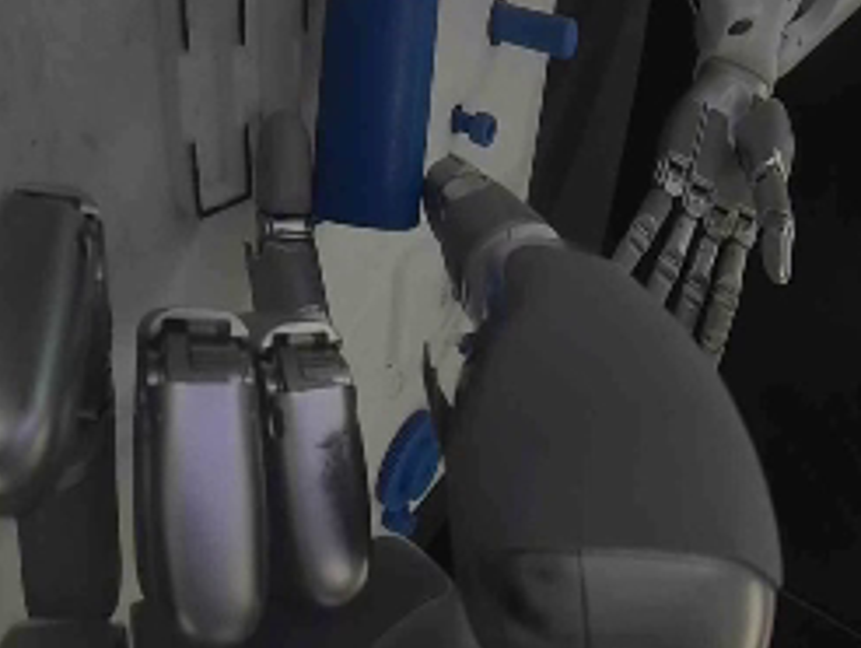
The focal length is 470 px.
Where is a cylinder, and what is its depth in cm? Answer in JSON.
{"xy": [383, 8], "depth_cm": 11.3}
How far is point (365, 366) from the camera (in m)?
0.233
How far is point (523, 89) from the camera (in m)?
0.281
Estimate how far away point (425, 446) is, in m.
0.298
